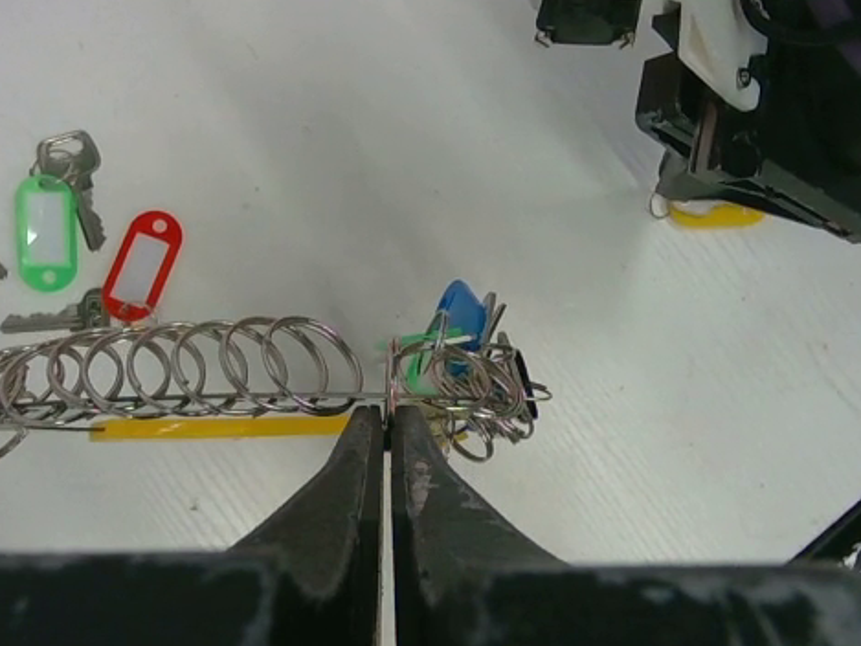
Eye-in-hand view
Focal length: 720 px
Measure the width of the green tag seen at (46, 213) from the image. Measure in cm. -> 2.3 centimeters.
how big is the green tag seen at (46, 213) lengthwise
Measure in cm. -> 4.8 centimeters.
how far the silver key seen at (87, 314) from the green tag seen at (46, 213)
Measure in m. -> 0.045 meters.
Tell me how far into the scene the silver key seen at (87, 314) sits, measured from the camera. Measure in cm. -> 29.4 centimeters.
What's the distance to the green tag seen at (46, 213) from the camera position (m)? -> 0.294 meters.
